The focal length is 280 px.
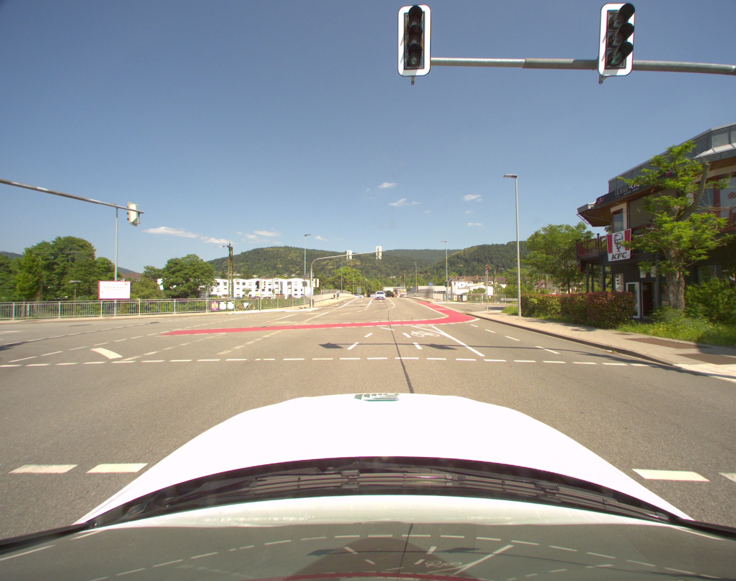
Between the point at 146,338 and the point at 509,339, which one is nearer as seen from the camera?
the point at 509,339

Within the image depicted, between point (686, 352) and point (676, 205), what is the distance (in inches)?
252

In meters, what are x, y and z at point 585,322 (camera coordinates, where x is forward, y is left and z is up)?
(12.92, -9.95, -1.58)

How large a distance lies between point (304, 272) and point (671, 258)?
1296 inches

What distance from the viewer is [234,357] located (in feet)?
22.2

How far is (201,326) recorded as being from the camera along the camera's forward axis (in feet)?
47.0

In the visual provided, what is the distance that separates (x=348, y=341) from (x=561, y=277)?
2478cm

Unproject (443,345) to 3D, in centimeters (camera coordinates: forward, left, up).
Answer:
(807, -205, -163)

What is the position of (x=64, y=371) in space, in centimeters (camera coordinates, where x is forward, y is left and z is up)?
(589, 660, -175)

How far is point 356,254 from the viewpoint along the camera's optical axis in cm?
2871

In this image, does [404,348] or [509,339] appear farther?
[509,339]

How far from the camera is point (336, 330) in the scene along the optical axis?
37.3ft

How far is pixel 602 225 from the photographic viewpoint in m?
22.3

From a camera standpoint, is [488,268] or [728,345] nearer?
[728,345]

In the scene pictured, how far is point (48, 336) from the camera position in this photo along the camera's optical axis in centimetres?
1175

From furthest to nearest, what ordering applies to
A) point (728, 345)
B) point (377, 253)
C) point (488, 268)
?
1. point (377, 253)
2. point (488, 268)
3. point (728, 345)

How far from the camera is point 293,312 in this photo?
24.6 meters

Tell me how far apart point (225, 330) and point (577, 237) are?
2650 cm

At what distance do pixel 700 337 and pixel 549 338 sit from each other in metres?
3.89

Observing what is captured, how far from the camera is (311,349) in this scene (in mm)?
7577

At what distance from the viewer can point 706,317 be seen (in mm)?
9938

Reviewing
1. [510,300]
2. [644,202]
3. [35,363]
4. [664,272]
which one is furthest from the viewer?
[510,300]

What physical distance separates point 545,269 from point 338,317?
17927 mm
